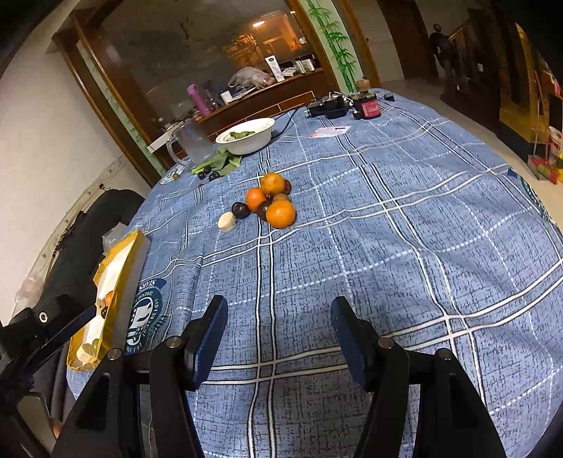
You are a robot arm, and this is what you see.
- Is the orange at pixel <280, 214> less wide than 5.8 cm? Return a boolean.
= true
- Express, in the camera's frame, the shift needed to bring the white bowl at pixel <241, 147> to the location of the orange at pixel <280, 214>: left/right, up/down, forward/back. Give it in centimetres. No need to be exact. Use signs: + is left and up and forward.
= (-9, -19, -21)
